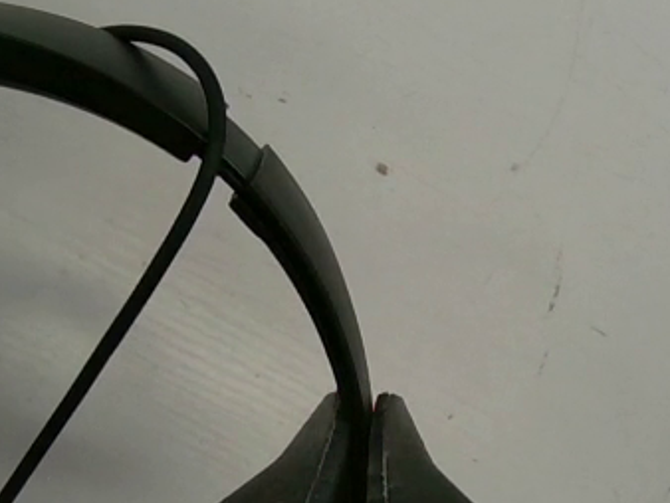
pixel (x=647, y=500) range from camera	397 mm.
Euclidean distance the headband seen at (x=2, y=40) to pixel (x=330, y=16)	294 mm.
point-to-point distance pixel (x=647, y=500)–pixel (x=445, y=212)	191 mm.
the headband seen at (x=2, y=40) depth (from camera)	102 mm.
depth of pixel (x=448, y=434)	368 mm.
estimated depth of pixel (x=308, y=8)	379 mm.
